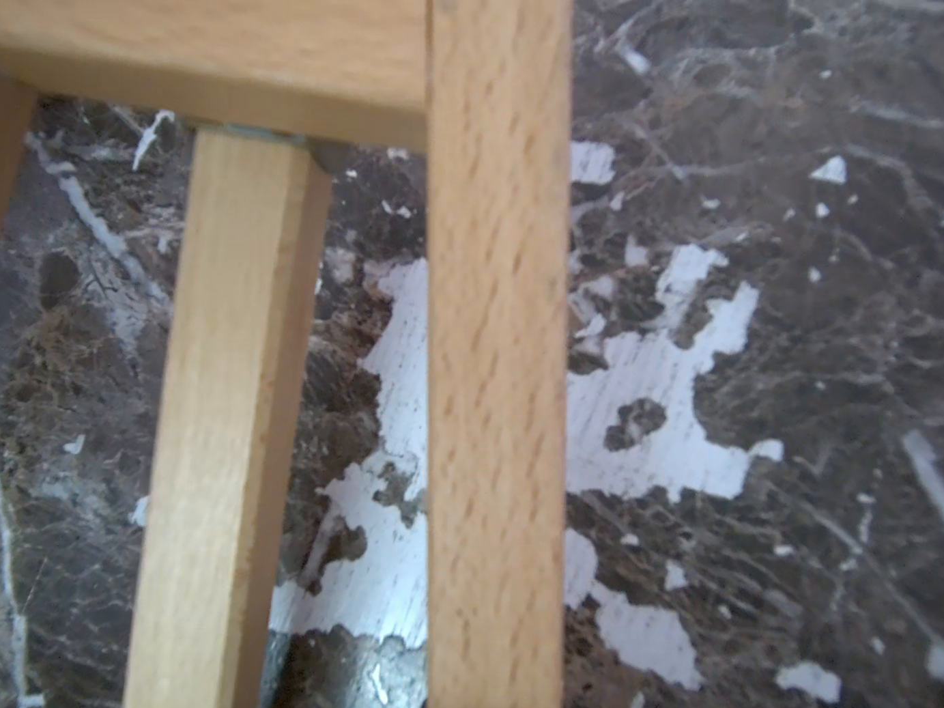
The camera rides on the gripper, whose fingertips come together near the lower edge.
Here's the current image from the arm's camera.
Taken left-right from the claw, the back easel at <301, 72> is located 3.3 cm left.
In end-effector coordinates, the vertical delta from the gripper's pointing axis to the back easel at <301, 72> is 9.9 cm up.
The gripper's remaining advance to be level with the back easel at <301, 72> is 2.0 cm.
